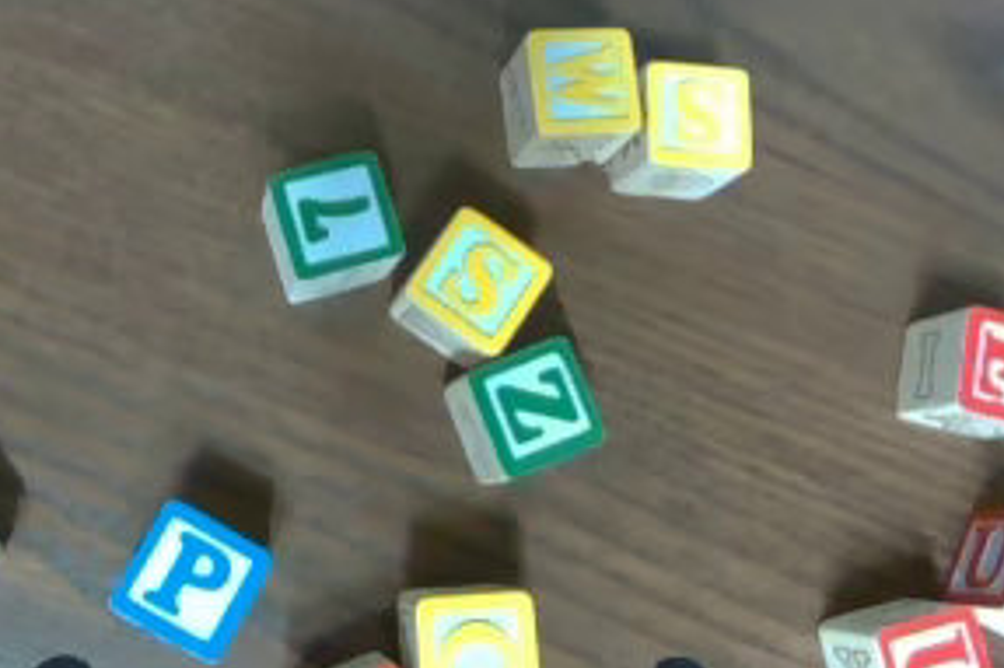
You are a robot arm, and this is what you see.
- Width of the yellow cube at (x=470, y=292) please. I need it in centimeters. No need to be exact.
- I'd estimate 3 cm.
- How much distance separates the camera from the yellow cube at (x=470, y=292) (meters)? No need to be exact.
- 0.30 m.
